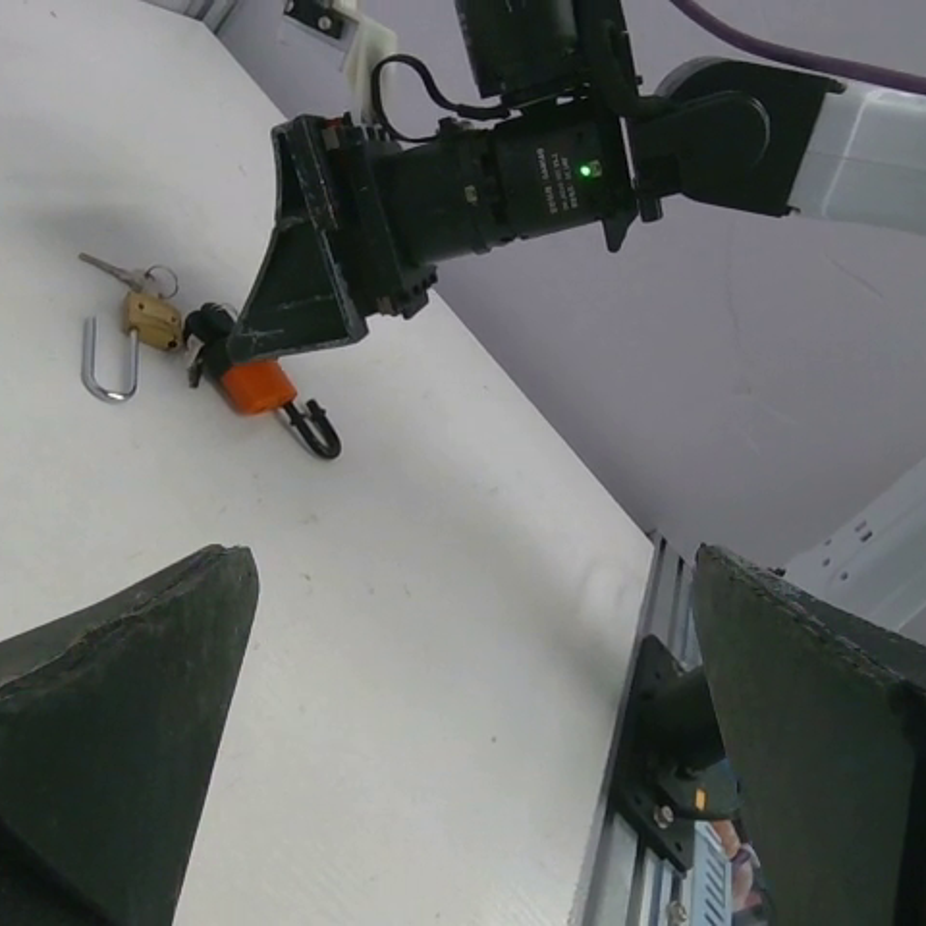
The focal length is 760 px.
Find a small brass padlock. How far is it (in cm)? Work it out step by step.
Location: (155, 319)
Opposite edges: (124, 307), (180, 335)
Size in pixels = √((180 - 124)² + (335 - 307)²) = 63 px
Physical size ≈ 3.1 cm
Distance = focal length · physical size / size in pixels = 760 · 3.1 / 63 = 37.4 cm
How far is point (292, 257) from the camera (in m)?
0.355
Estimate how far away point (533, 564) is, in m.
0.568
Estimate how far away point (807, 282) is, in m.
0.700
